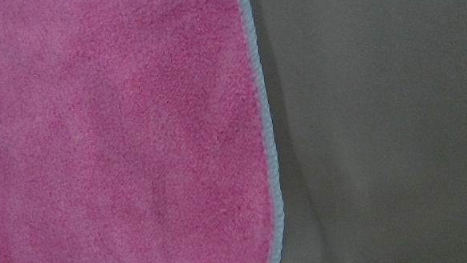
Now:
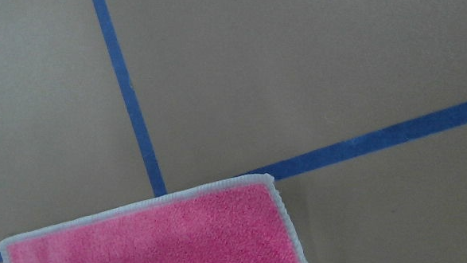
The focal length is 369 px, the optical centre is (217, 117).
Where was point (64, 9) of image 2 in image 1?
out of view
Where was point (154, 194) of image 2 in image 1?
out of view
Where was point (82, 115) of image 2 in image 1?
out of view
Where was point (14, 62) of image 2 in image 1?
out of view
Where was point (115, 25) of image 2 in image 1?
out of view
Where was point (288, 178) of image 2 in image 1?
out of view
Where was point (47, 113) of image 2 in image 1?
out of view
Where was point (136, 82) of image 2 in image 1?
out of view
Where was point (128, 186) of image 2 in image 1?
out of view
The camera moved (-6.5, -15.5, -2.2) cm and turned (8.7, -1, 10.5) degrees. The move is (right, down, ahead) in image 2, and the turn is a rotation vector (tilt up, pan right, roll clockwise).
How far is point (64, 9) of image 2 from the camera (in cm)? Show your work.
Same point in image 1: out of view, so can't triangulate
Estimated depth ≈ 27.5 cm
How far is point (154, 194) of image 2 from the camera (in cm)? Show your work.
Same point in image 1: out of view, so can't triangulate
Estimated depth ≈ 24.4 cm
